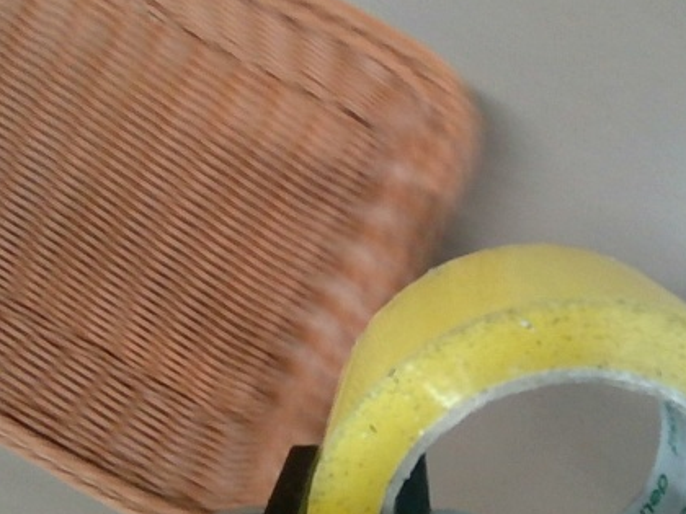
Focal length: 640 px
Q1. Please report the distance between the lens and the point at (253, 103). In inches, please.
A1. 12

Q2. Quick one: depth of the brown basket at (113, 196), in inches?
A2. 13

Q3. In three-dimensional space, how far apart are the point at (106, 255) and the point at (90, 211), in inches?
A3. 1

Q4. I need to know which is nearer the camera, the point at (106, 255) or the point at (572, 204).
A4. point at (572, 204)

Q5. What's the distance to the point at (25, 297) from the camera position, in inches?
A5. 14

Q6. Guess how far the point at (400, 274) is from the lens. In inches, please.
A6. 10

